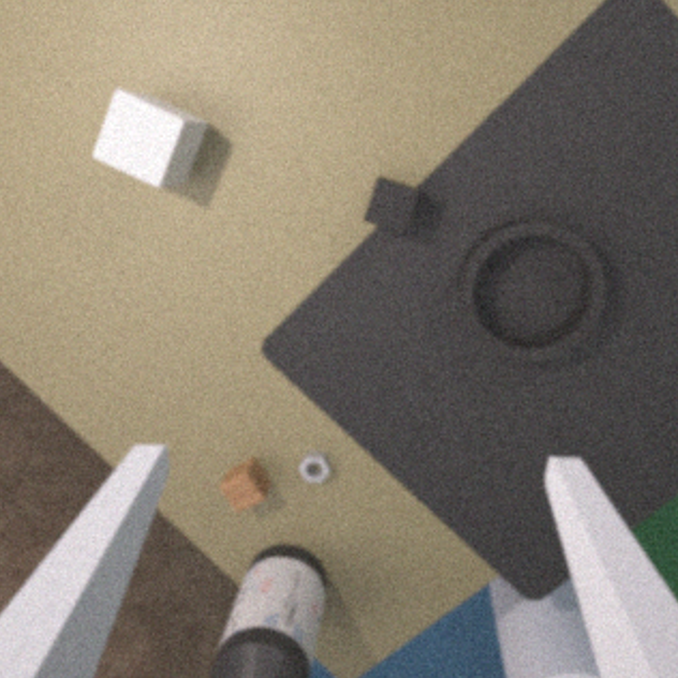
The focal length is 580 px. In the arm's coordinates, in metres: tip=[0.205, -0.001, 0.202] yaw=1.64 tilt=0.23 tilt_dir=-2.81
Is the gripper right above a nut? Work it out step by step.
Nut: pixel (316, 473)
Where the gripper would land: (392, 239)
Error right in the image ≈ -0.047 m
Error up in the image ≈ -0.176 m
Image right, in the arm's axes = (cos(yaw), sin(yaw)) = (cos(1.64), sin(1.64)) = (-0.069, 0.998)
Image up, in the arm's axes = (-sin(yaw), cos(yaw)) = (-0.998, -0.069)
Move = error right × image right + error up × image up = -0.047 × (-0.069, 0.998) + (-0.176) × (-0.998, -0.069) = (0.179, -0.035) m
Goal = tip + move = (0.205, -0.001) + (0.179, -0.035) = (0.384, -0.036) m
Distance to move = √(0.179² + (-0.035)²) = 0.182 m
Lined up (within 0.02 m)? 0.182 ≥ 0.02, so no
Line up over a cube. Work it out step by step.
Cube: pixel (391, 204)
Where the gripper would land: (392, 239)
Error right in the image ≈ -0.001 m
Error up in the image ≈ 0.027 m
Image right, in the arm's axes = (cos(yaw), sin(yaw)) = (cos(1.64), sin(1.64)) = (-0.069, 0.998)
Image up, in the arm's axes = (-sin(yaw), cos(yaw)) = (-0.998, -0.069)
Move = error right × image right + error up × image up = -0.001 × (-0.069, 0.998) + 0.027 × (-0.998, -0.069) = (-0.027, -0.003) m
Goal = tip + move = (0.205, -0.001) + (-0.027, -0.003) = (0.178, -0.004) m
Distance to move = √((-0.027)² + (-0.003)²) = 0.027 m
Already lined up (within 0.02 m)? 0.027 ≥ 0.02, so no
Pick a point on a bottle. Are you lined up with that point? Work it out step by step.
Bottle: pixel (267, 653)
Where the gripper would land: (392, 239)
Error right in the image ≈ -0.062 m
Error up in the image ≈ -0.243 m
Image right, in the arm's axes = (cos(yaw), sin(yaw)) = (cos(1.64), sin(1.64)) = (-0.069, 0.998)
Image up, in the arm's axes = (-sin(yaw), cos(yaw)) = (-0.998, -0.069)
Move = error right × image right + error up × image up = -0.062 × (-0.069, 0.998) + (-0.243) × (-0.998, -0.069) = (0.247, -0.045) m
Goal = tip + move = (0.205, -0.001) + (0.247, -0.045) = (0.452, -0.046) m
Distance to move = √(0.247² + (-0.045)²) = 0.251 m
Lined up (within 0.02 m)? 0.251 ≥ 0.02, so no
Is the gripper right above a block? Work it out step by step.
Block: pixel (245, 485)
Where the gripper would land: (392, 239)
Error right in the image ≈ -0.094 m
Error up in the image ≈ -0.177 m
Image right, in the arm's axes = (cos(yaw), sin(yaw)) = (cos(1.64), sin(1.64)) = (-0.069, 0.998)
Image up, in the arm's axes = (-sin(yaw), cos(yaw)) = (-0.998, -0.069)
Move = error right × image right + error up × image up = -0.094 × (-0.069, 0.998) + (-0.177) × (-0.998, -0.069) = (0.183, -0.082) m
Goal = tip + move = (0.205, -0.001) + (0.183, -0.082) = (0.388, -0.083) m
Distance to move = √(0.183² + (-0.082)²) = 0.201 m
Lined up (within 0.02 m)? 0.201 ≥ 0.02, so no
